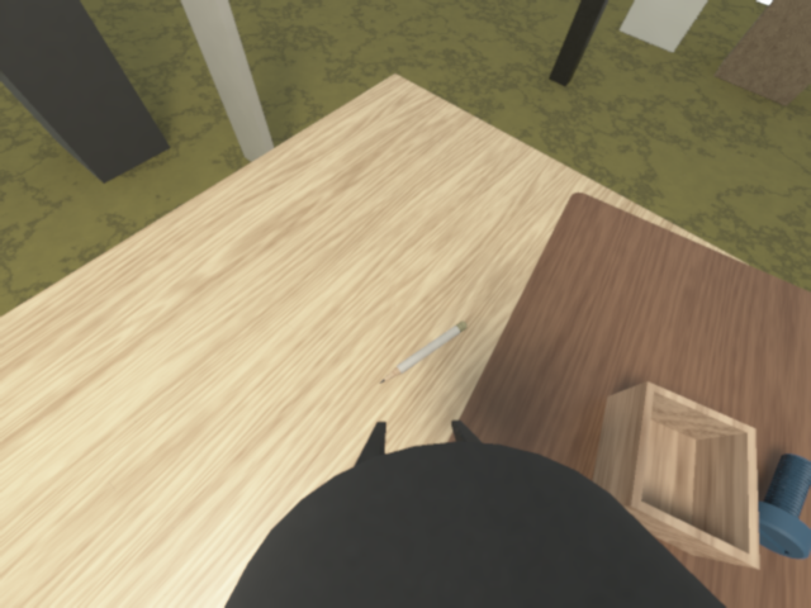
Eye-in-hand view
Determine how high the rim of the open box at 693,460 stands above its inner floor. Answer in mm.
48
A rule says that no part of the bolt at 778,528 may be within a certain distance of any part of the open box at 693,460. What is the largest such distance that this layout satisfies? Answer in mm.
23
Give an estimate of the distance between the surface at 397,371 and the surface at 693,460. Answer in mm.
263
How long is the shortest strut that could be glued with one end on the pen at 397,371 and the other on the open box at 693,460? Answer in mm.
143
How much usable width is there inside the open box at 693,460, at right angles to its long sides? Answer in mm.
70
